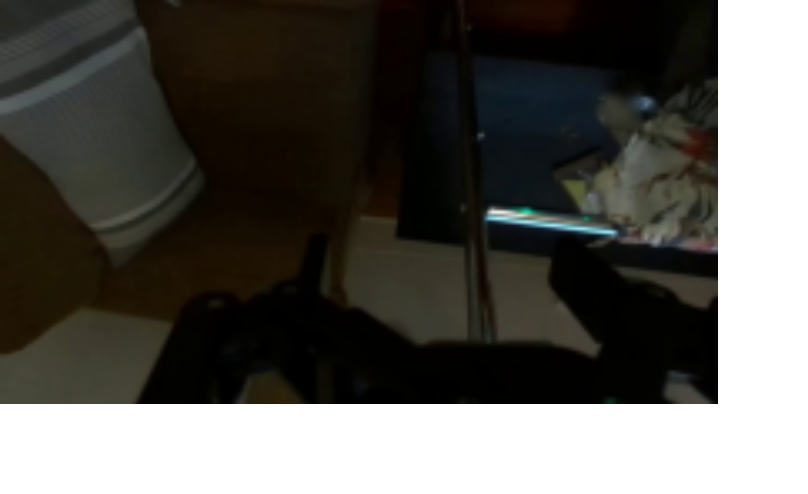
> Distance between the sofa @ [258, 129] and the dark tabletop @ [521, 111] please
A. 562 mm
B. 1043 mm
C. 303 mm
A
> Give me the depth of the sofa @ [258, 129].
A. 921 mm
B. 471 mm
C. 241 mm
A
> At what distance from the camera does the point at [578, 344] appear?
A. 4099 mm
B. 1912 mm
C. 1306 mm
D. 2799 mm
C
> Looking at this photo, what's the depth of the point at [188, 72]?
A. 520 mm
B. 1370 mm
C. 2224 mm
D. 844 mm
D
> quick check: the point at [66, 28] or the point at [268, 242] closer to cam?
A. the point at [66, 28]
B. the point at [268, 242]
A
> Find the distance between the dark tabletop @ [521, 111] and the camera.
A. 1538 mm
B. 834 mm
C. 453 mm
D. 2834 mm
B
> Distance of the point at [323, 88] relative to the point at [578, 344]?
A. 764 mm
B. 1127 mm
B
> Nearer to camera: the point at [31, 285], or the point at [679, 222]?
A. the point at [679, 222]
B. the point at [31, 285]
A
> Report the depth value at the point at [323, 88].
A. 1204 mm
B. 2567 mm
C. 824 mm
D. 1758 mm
C
